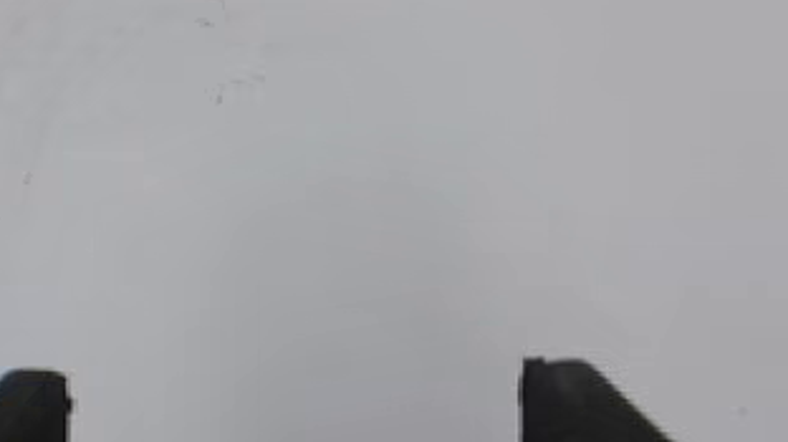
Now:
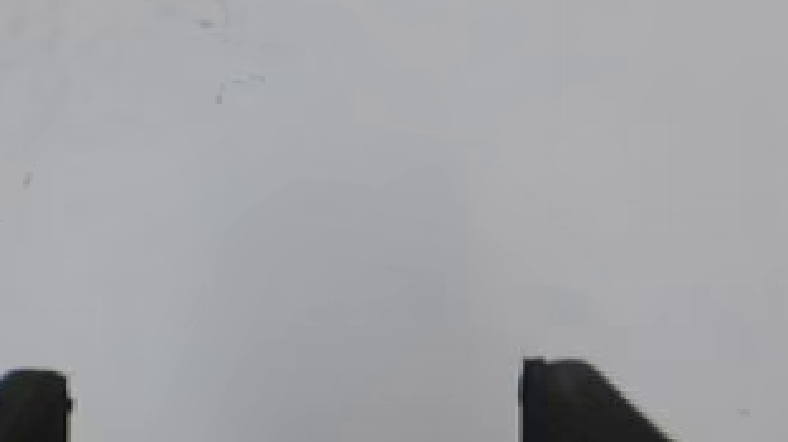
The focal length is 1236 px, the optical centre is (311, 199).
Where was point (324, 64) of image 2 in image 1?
[324, 65]
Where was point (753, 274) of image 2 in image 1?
[752, 275]
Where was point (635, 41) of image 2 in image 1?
[634, 43]
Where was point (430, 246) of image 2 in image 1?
[430, 246]
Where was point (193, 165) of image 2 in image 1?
[193, 165]
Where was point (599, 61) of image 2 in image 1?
[599, 63]
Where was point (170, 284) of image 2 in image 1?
[170, 284]
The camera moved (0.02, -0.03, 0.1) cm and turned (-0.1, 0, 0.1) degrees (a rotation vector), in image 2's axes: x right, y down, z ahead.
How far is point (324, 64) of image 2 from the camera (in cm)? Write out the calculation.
Match in image 1: (324, 65)
Lens distortion: small
With the camera's turn undone = (324, 65) rotated by (0.1, 0, -0.1) degrees = (324, 63)
Parallax in y = 63 - 64 = -1 px, too small to triangulate
Estimated depth ≈ 47.0 cm
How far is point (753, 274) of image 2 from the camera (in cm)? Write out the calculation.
Match in image 1: (752, 275)
Lens distortion: small
With the camera's turn undone = (752, 275) rotated by (0.1, 0, -0.1) degrees = (752, 272)
Parallax in y = 272 - 274 = -2 px, too small to triangulate
Estimated depth ≈ 41.8 cm
